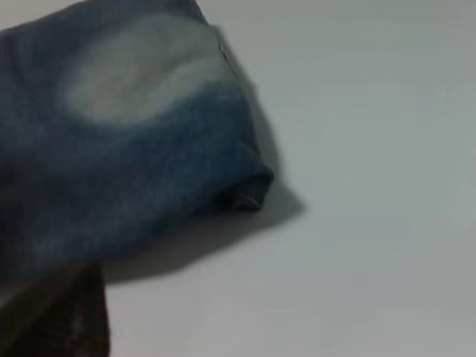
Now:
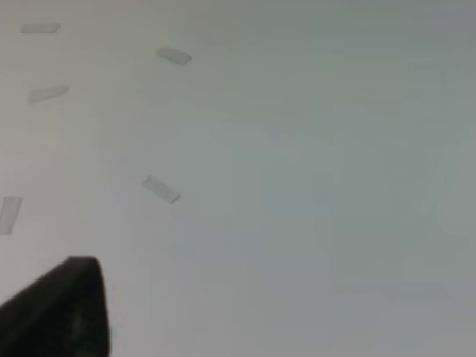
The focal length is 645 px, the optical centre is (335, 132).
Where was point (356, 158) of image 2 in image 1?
[356, 159]
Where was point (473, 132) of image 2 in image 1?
[473, 132]
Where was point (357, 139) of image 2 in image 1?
[357, 140]
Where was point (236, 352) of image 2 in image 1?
[237, 354]
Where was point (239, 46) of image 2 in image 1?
[238, 46]
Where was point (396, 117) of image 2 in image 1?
[396, 118]
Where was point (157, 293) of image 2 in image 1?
[157, 296]
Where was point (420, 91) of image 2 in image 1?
[419, 92]
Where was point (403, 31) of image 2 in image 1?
[402, 31]
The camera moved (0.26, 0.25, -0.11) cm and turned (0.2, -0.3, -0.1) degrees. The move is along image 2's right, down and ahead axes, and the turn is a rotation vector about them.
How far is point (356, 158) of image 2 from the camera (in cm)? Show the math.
Same point in image 1: (356, 159)
Lens distortion: small
Corrected for the turn = (356, 159) rotated by (-0.2, 0.3, 0.1) degrees = (359, 161)
Disparity in x = 359 - 356 = 3 px, too small to triangulate
Depth ≈ 47.9 cm
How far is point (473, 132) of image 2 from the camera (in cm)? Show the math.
Same point in image 1: (473, 132)
Lens distortion: small
Corrected for the turn = (473, 132) rotated by (-0.2, 0.3, 0.1) degrees = (477, 134)
Disparity in x = 477 - 473 = 4 px, too small to triangulate
Depth ≈ 49.9 cm
